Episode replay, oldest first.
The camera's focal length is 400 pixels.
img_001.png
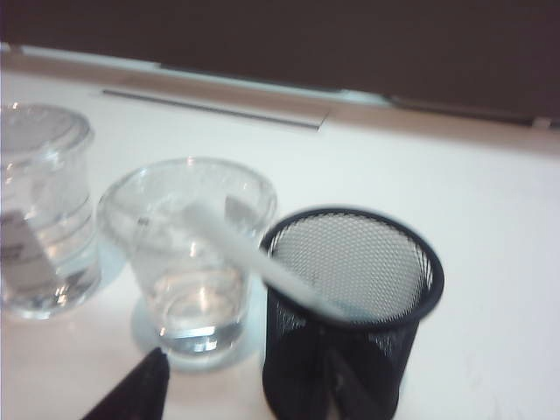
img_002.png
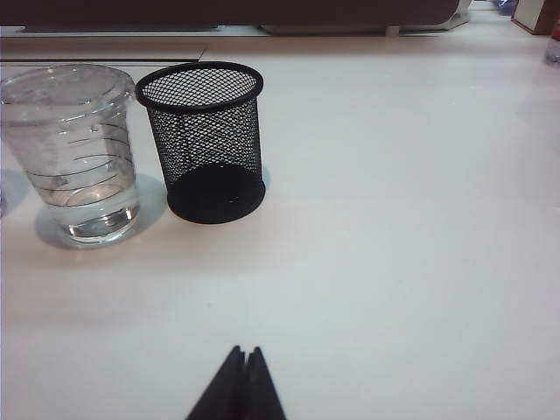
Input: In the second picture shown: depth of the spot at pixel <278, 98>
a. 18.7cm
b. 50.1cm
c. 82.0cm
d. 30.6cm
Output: b.
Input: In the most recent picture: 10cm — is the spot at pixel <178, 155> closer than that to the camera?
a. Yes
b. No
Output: b.
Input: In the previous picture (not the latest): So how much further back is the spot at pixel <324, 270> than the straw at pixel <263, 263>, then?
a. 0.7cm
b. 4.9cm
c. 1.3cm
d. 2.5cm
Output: b.
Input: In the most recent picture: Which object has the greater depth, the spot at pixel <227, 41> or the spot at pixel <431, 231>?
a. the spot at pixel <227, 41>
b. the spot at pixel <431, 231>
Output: a.
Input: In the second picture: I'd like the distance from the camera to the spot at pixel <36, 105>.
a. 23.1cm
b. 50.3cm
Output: a.
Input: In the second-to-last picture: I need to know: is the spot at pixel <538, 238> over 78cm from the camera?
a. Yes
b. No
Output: b.
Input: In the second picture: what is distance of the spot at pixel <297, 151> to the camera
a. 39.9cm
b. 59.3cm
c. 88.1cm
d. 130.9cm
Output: a.
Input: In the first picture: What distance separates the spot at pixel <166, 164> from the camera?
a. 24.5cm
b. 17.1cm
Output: a.
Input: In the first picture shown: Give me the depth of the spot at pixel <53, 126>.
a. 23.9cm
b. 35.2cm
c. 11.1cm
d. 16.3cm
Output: a.
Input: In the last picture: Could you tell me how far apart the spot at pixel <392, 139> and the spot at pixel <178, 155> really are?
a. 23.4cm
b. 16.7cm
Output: a.
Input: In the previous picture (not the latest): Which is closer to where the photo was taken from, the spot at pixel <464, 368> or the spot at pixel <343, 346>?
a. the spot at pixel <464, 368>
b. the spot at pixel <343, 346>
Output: b.
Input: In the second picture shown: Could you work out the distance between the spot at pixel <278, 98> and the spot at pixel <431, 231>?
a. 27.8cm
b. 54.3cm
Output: a.
